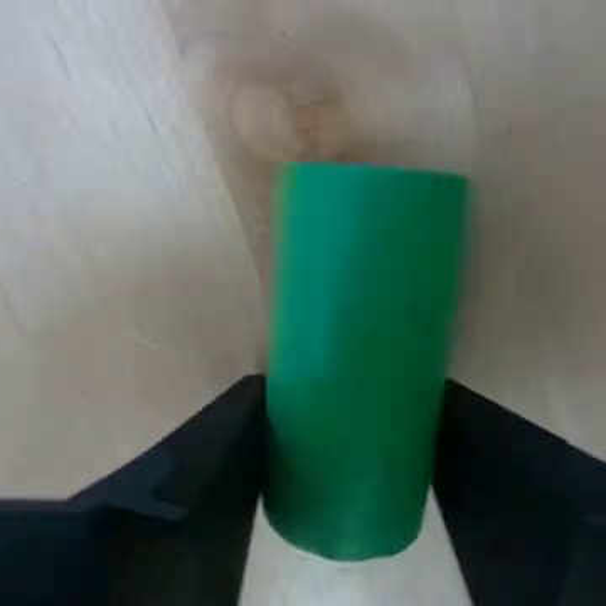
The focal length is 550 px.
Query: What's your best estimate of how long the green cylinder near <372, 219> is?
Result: 60 mm
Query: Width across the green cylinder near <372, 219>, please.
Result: 28 mm
